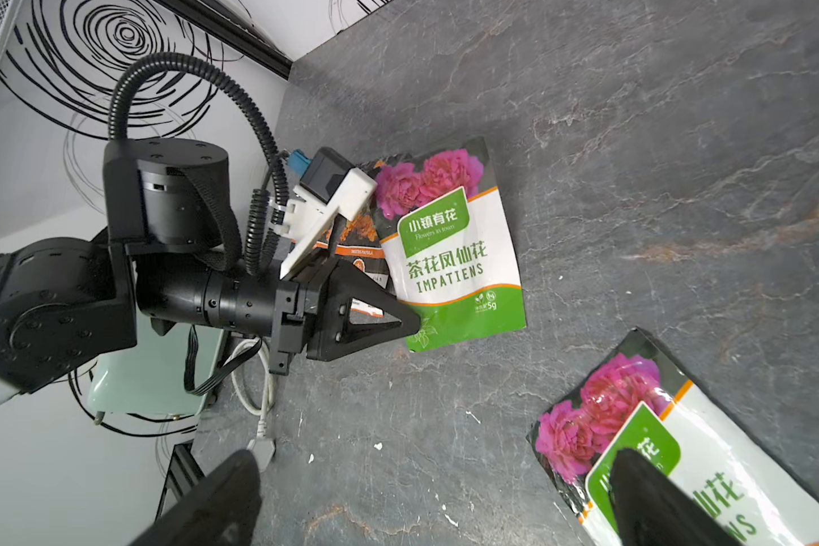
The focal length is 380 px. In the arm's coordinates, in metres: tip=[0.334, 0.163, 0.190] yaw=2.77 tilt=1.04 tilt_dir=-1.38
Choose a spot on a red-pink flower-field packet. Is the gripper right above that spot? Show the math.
Red-pink flower-field packet: at (438, 213)
Spot straight below the gripper: (644, 433)
Error right in the image: about -0.155 m
Error up in the image: about 0.176 m
Image right, in the arm's axes = (cos(yaw), sin(yaw)) = (cos(2.77), sin(2.77)) = (-0.932, 0.363)
Image up, in the arm's axes = (-sin(yaw), cos(yaw)) = (-0.363, -0.932)
Move = error right * image right + error up * image up = -0.155 * (-0.932, 0.363) + 0.176 * (-0.363, -0.932) = (0.081, -0.220) m
New position = tip + move = (0.334, 0.163) + (0.081, -0.220) = (0.415, -0.057) m
Length of the move = sqrt(0.081^2 + (-0.220)^2) = 0.234 m
Lined up (within 0.02 m)? 0.234 >= 0.02, so no
